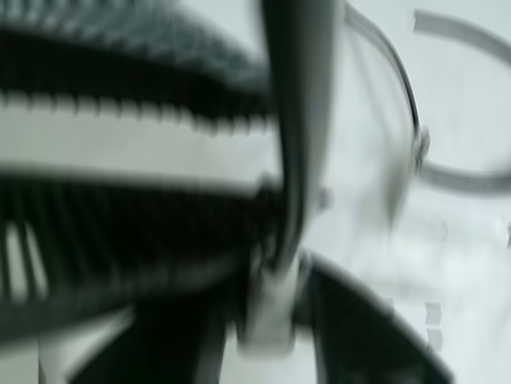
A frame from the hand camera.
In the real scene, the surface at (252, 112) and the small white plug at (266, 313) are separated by 5 cm, point to point.
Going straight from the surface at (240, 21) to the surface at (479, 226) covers 22 cm.
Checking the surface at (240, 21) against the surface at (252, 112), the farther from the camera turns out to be the surface at (240, 21).
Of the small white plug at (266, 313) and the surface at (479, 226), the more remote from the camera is the surface at (479, 226).
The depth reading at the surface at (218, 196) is 10 cm.
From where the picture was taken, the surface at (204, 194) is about 10 cm away.
